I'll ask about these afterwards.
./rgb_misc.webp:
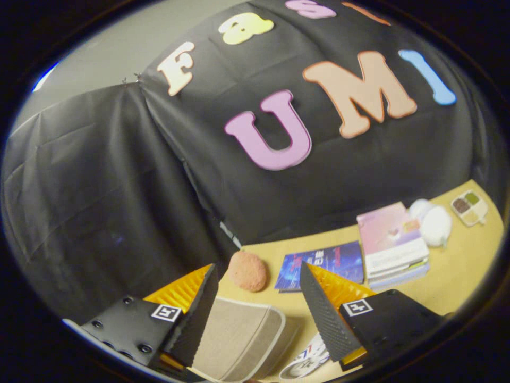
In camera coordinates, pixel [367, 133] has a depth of 0.46 metres.
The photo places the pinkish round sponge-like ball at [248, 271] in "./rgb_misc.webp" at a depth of 0.48 metres.
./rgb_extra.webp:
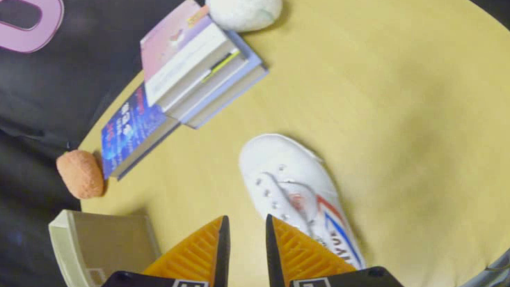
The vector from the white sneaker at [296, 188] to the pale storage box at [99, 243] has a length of 0.31 metres.
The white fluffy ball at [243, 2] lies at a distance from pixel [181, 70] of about 0.16 metres.
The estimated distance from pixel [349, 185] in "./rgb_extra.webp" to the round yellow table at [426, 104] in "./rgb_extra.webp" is 0.16 metres.
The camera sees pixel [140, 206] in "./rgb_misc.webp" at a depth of 0.66 metres.
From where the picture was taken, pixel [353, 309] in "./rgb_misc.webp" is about 0.06 metres away.
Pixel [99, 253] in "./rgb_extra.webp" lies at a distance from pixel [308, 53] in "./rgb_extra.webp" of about 0.48 metres.
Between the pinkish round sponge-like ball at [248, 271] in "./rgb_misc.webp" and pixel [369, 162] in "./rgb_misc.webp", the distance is 0.58 metres.
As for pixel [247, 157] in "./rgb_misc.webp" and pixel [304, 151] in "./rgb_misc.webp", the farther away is pixel [247, 157] in "./rgb_misc.webp".
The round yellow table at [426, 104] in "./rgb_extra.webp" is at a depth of 0.23 metres.
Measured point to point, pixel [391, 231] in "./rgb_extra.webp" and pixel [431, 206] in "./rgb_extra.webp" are 0.06 metres apart.
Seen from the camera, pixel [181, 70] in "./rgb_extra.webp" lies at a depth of 0.29 metres.
